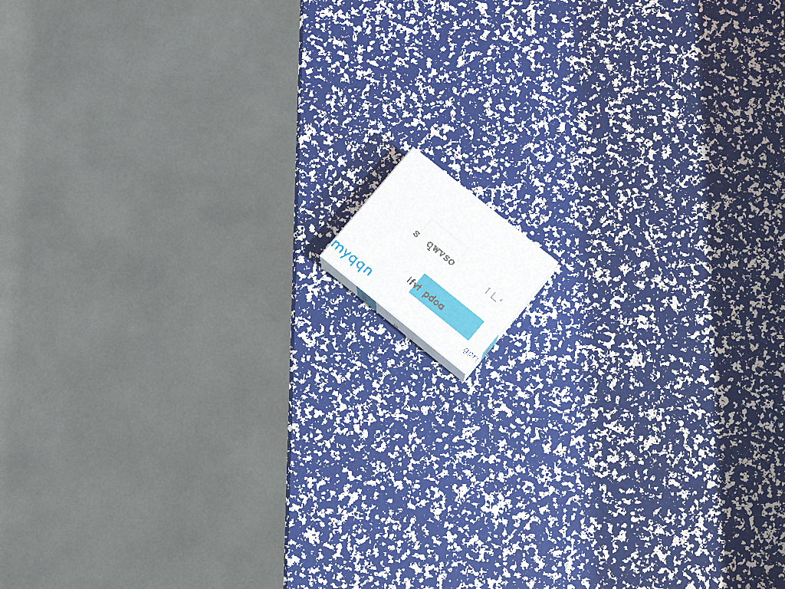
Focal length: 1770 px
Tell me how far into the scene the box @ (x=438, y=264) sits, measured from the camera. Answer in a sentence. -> The camera's distance to the box @ (x=438, y=264) comes out to 0.825m.
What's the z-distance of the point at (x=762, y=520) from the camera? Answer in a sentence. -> From the viewpoint of this photo, the point at (x=762, y=520) is 0.827m away.
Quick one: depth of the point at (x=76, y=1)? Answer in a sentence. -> Along the camera's viewing axis, the point at (x=76, y=1) is 1.595m out.
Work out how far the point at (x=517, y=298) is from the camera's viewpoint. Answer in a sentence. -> From the viewpoint of this photo, the point at (x=517, y=298) is 0.821m away.
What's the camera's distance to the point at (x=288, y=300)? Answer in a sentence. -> The point at (x=288, y=300) sits 1.539m from the camera.
